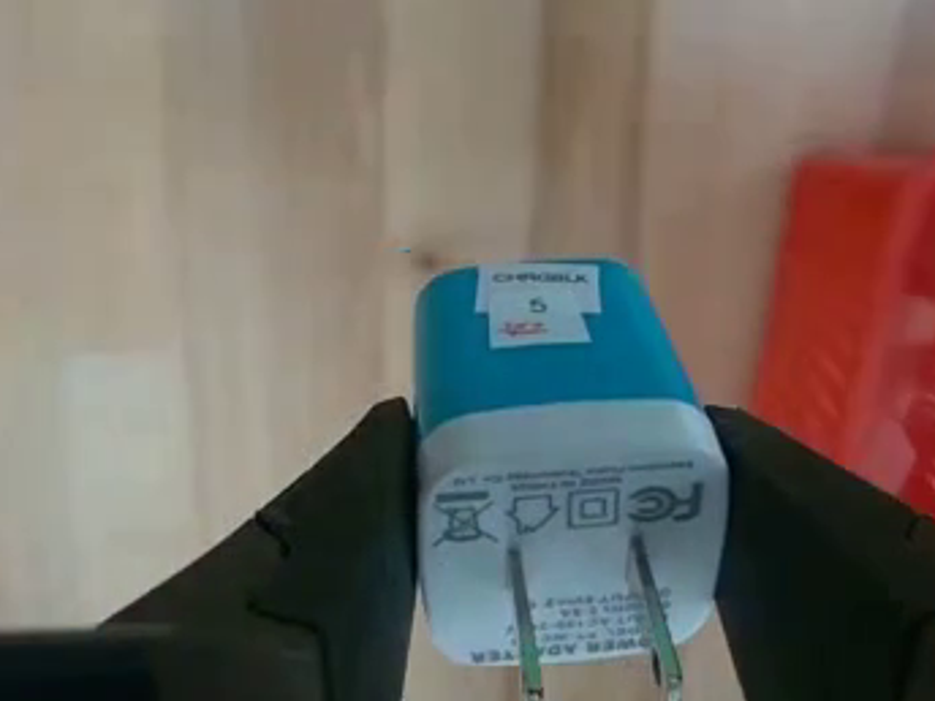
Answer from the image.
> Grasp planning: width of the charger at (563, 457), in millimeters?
32 millimeters
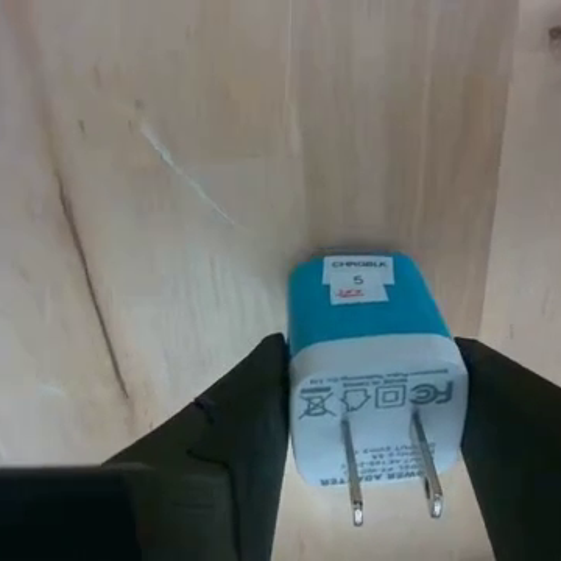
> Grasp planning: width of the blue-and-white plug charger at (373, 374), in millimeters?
32 millimeters
